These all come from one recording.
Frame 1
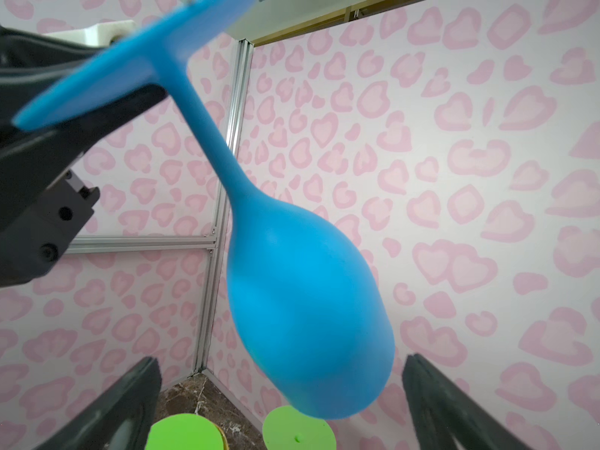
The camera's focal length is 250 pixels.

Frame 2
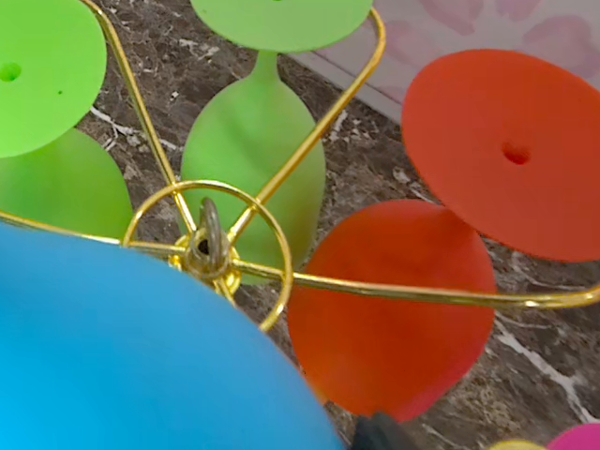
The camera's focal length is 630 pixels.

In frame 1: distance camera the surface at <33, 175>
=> 2.9 inches
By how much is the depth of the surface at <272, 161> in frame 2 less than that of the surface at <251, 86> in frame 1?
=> 16.5 inches
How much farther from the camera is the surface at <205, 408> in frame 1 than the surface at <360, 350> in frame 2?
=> 12.6 inches
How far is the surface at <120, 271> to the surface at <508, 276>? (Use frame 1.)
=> 30.9 inches
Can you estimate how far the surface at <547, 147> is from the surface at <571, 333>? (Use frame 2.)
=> 15.7 inches
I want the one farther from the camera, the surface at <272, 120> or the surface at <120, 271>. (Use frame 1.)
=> the surface at <272, 120>
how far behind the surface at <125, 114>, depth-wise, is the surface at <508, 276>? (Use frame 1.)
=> 13.2 inches
